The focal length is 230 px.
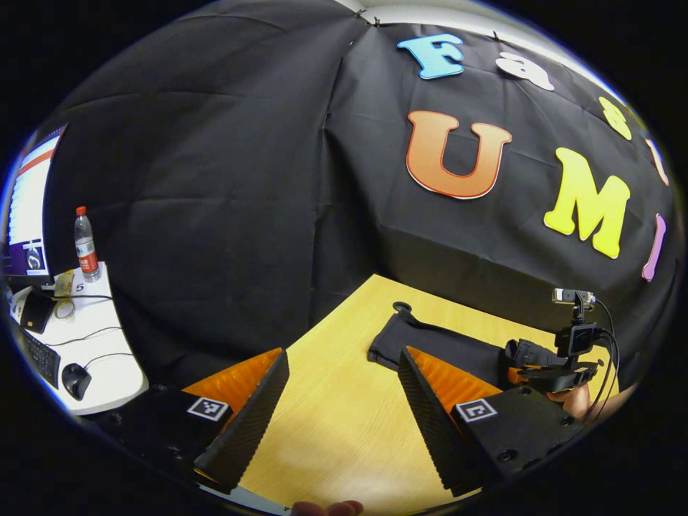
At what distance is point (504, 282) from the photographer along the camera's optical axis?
0.59m

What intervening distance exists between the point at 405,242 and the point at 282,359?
65.1cm

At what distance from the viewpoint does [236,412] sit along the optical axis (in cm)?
6.9

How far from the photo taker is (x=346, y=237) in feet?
2.77

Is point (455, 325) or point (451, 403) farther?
point (455, 325)

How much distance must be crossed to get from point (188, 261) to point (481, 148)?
96.8 centimetres

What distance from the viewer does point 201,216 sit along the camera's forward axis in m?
0.55

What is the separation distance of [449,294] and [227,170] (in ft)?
2.69

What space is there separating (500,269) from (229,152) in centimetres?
88.9

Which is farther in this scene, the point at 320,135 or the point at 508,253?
the point at 320,135

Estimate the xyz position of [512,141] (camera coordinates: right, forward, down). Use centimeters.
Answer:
(51.6, 47.7, -41.6)

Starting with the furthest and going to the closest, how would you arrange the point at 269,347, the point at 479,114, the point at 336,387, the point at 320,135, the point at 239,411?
the point at 269,347, the point at 320,135, the point at 479,114, the point at 336,387, the point at 239,411

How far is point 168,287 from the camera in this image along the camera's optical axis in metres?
0.55

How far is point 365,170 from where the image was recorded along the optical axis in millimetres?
715

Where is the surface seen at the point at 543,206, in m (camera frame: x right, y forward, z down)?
(0.590, 0.474, -0.179)

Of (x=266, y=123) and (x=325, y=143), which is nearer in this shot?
(x=266, y=123)

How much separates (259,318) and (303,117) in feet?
2.71

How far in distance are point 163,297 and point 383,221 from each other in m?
0.78

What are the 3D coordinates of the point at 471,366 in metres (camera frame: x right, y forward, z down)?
(0.281, 0.400, 0.273)

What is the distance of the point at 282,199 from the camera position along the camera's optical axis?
701 mm

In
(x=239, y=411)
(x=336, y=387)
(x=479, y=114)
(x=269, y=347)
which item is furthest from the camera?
(x=269, y=347)

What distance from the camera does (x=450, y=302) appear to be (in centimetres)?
69.7

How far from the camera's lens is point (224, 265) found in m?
0.65
